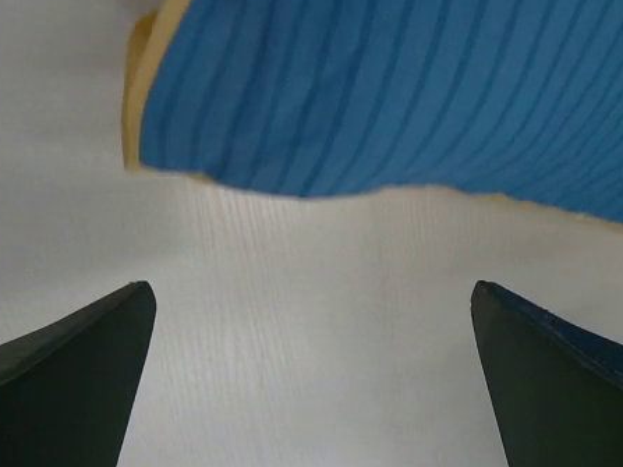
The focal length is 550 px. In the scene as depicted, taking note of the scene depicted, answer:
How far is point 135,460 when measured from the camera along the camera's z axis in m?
0.335

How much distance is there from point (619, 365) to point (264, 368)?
0.290 m

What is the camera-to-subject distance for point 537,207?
42.6 cm

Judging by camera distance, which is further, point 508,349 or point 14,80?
point 14,80

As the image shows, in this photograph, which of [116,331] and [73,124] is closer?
[116,331]

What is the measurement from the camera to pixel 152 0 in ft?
0.977

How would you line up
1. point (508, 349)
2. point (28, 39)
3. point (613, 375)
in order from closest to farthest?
point (613, 375) → point (508, 349) → point (28, 39)

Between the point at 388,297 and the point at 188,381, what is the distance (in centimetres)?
14.6

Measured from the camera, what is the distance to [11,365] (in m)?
0.089

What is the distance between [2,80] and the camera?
0.276 meters

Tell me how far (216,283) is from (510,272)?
0.232 meters

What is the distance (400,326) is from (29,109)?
0.272 metres

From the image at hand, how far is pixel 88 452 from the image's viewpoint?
0.110 metres

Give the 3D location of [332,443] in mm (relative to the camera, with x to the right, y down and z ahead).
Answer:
(15, 150, 389)

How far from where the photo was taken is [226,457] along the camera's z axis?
0.358m

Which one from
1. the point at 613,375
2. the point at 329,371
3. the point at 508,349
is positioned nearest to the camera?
the point at 613,375

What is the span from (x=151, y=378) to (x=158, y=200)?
0.108 metres

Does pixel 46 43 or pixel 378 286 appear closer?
pixel 46 43

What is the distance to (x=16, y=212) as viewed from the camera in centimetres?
28.8

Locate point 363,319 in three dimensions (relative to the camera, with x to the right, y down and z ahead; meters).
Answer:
(0.036, 0.060, 0.381)

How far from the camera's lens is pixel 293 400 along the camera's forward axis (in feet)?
1.217

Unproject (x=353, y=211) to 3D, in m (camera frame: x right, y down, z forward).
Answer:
(0.028, -0.015, 0.364)

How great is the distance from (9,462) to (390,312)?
32.4cm
